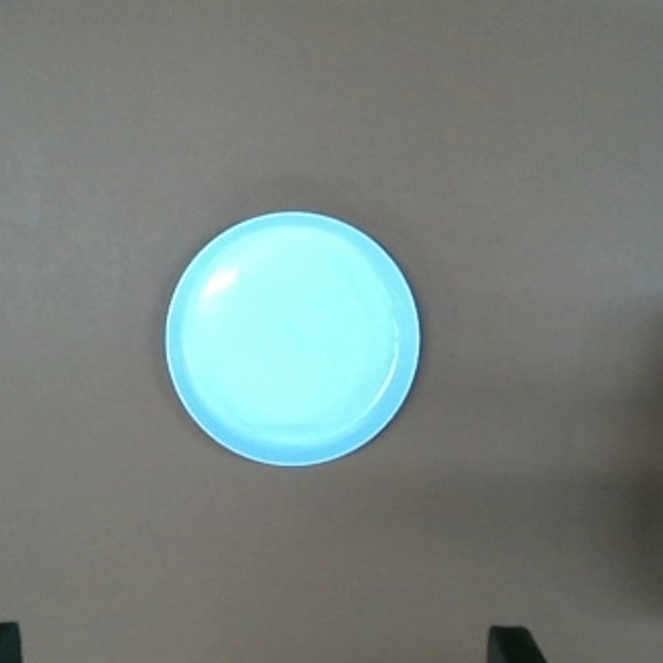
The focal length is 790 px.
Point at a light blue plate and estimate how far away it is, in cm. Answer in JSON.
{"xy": [293, 318], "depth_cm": 58.9}
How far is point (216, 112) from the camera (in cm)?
58.3
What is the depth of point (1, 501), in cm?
60.4
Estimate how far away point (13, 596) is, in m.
0.610
